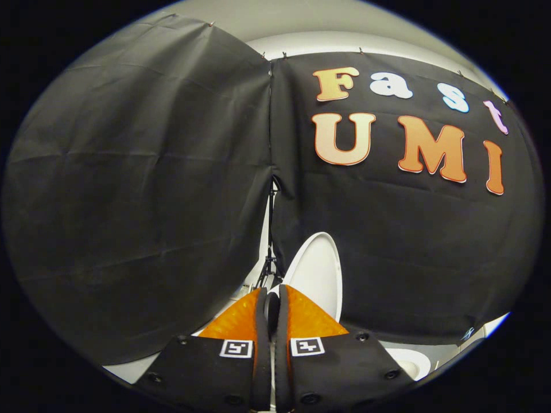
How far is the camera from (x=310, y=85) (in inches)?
33.59

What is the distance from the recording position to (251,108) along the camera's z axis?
82.4cm

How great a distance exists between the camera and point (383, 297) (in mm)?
778

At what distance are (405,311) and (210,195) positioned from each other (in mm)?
1276

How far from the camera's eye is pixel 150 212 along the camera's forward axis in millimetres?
547

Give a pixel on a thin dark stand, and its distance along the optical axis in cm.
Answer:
(270, 241), 131.2 cm

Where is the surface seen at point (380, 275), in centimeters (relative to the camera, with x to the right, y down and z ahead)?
(55.4, 41.4, 79.4)

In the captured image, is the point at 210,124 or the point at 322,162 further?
the point at 322,162

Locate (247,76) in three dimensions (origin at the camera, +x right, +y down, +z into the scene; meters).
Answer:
(-0.142, -0.783, 0.721)

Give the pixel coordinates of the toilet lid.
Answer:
[318, 274]

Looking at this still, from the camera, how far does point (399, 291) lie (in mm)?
719

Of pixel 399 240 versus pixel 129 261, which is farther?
pixel 399 240

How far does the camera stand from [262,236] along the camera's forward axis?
1199 mm

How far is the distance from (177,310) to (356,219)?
1047 millimetres

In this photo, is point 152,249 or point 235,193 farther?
point 235,193

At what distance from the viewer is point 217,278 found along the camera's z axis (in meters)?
0.90

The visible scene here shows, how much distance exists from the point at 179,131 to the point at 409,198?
1014 millimetres

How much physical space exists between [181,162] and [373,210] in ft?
2.86

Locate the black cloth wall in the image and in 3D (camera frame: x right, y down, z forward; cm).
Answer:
[141,189], at (-45.3, -6.8, 50.3)

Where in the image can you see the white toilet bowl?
(412, 361)

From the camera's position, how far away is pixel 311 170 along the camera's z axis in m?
1.00
